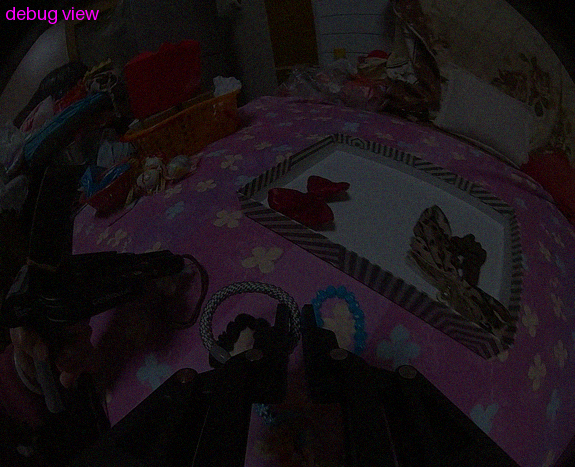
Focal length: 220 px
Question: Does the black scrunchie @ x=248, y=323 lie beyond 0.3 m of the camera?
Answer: No.

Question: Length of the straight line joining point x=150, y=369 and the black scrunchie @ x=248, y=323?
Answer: 0.113 m.

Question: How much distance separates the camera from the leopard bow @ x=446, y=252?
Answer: 0.169 m.

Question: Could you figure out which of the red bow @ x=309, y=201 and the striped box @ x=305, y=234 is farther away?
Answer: The red bow.

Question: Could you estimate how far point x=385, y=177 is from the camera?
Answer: 0.301 m.

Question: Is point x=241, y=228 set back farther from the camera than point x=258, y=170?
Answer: No.

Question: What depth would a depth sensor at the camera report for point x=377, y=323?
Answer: 0.173 m.

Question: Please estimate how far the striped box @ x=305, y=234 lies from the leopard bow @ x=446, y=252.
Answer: 0.137 m.

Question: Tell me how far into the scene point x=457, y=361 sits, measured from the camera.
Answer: 0.134 m.

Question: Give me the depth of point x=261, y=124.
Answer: 0.537 m.

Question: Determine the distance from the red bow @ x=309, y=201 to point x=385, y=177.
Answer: 0.147 m.

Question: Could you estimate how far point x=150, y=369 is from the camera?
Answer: 0.162 m.

